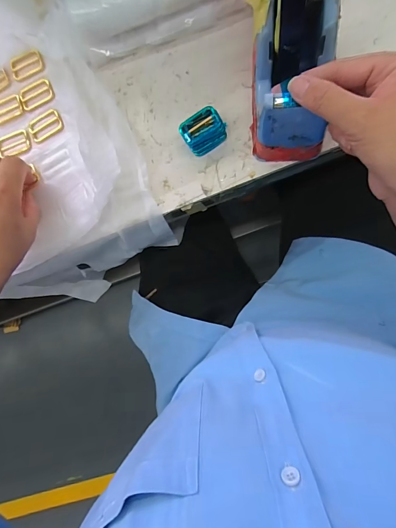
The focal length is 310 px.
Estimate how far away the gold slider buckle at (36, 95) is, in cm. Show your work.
Endpoints: (21, 102), (52, 87)
Physical size ≈ 4.5 cm
Size in pixels = √((52 - 21)² + (102 - 87)²) = 34 px
Distance from the camera = focal length · physical size / size in pixels = 310 · 4.5 / 34 = 41.0 cm
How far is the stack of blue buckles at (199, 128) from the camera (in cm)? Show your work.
Endpoints: (186, 144), (222, 119)
Physical size ≈ 4.9 cm
Size in pixels = √((222 - 186)² + (144 - 119)²) = 44 px
Distance from the camera = focal length · physical size / size in pixels = 310 · 4.9 / 44 = 34.5 cm
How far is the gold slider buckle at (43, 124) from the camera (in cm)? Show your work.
Endpoints: (30, 136), (61, 117)
Physical size ≈ 4.7 cm
Size in pixels = √((61 - 30)² + (136 - 117)²) = 36 px
Distance from the camera = focal length · physical size / size in pixels = 310 · 4.7 / 36 = 40.5 cm
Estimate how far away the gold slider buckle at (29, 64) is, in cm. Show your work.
Endpoints: (12, 72), (42, 58)
Physical size ≈ 4.4 cm
Size in pixels = √((42 - 12)² + (72 - 58)²) = 33 px
Distance from the camera = focal length · physical size / size in pixels = 310 · 4.4 / 33 = 41.3 cm
